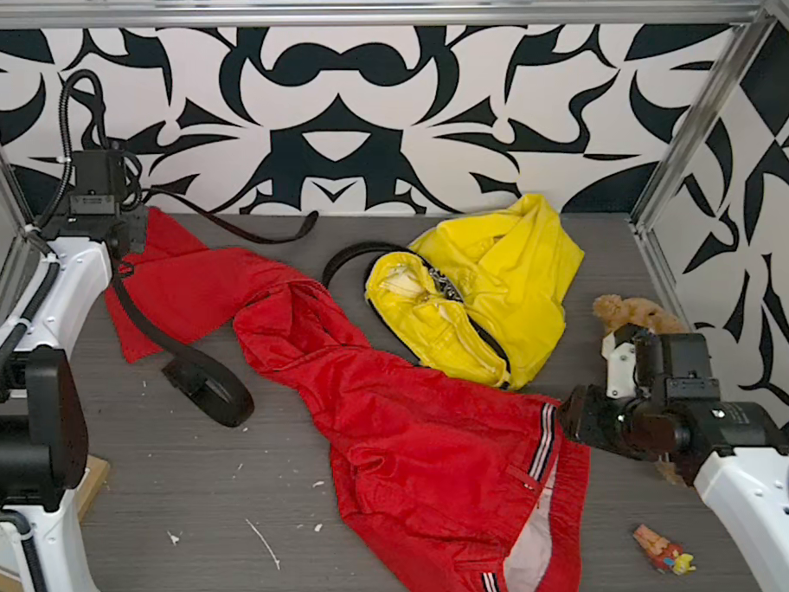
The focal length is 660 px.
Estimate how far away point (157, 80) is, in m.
1.046
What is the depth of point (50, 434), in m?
0.523
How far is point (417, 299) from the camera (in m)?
1.083
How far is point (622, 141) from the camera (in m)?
1.143
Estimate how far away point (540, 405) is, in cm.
86.9
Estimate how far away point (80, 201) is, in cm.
74.6
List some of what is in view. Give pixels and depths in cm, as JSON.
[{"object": "black belt in yellow trousers", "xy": [336, 261], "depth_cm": 113.2}]
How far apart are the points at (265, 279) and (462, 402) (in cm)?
36.9
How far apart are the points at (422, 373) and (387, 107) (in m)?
0.443
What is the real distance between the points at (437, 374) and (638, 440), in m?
0.346
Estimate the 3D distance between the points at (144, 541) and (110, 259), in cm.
40.2
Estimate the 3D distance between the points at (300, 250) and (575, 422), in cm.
60.4
